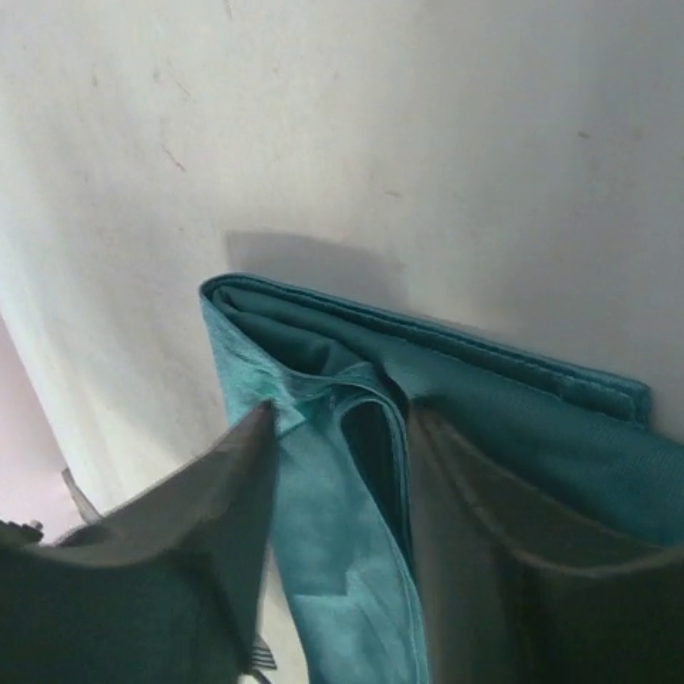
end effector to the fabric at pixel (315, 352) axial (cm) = 1.9
